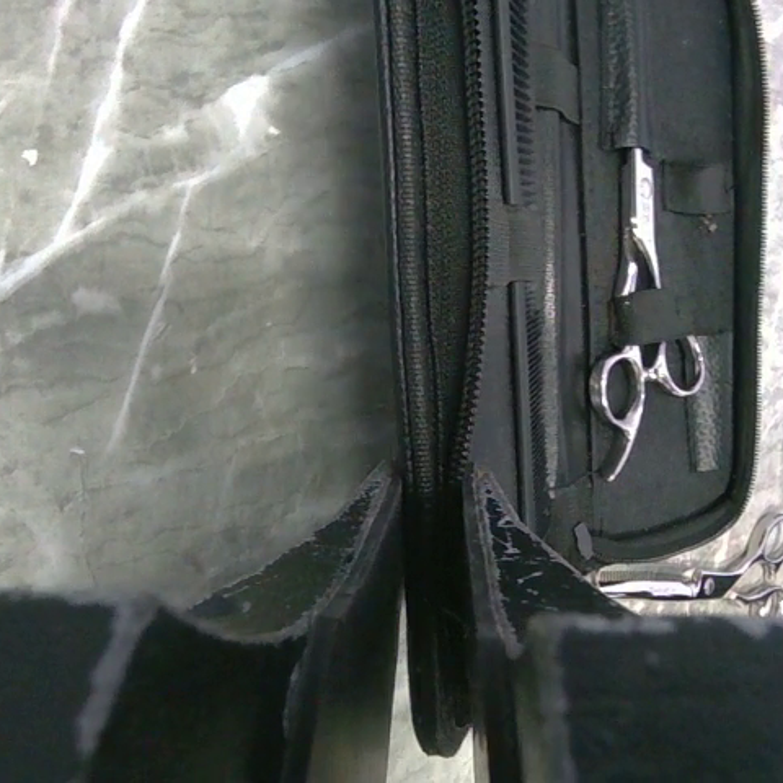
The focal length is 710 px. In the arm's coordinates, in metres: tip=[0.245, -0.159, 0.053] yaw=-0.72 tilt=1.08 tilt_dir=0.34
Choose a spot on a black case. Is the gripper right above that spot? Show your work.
Black case: at (532, 85)
Going straight down, the gripper lands at: (332, 461)
Error right in the picture ≈ 0.054 m
Error up in the picture ≈ 0.106 m
Picture right, in the arm's axes = (cos(yaw), sin(yaw)) = (cos(-0.72), sin(-0.72)) = (0.752, -0.659)
Picture up, in the arm's axes = (-sin(yaw), cos(yaw)) = (0.659, 0.752)
Move = error right × picture right + error up × picture up = 0.054 × (0.752, -0.659) + 0.106 × (0.659, 0.752) = (0.110, 0.044) m
New position = tip + move = (0.245, -0.159) + (0.110, 0.044) = (0.355, -0.115) m
Distance to move = √(0.110² + 0.044²) = 0.118 m
Lined up (within 0.02 m)? 0.118 ≥ 0.02, so no
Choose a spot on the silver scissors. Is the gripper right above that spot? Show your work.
Silver scissors: at (638, 175)
Going straight down, the gripper lands at: (332, 461)
Error right in the picture ≈ 0.103 m
Error up in the picture ≈ 0.090 m
Picture right, in the arm's axes = (cos(yaw), sin(yaw)) = (cos(-0.72), sin(-0.72)) = (0.752, -0.659)
Picture up, in the arm's axes = (-sin(yaw), cos(yaw)) = (0.659, 0.752)
Move = error right × picture right + error up × picture up = 0.103 × (0.752, -0.659) + 0.090 × (0.659, 0.752) = (0.137, 0.000) m
New position = tip + move = (0.245, -0.159) + (0.137, 0.000) = (0.382, -0.159) m
Distance to move = √(0.137² + 0.000²) = 0.137 m
Lined up (within 0.02 m)? 0.137 ≥ 0.02, so no
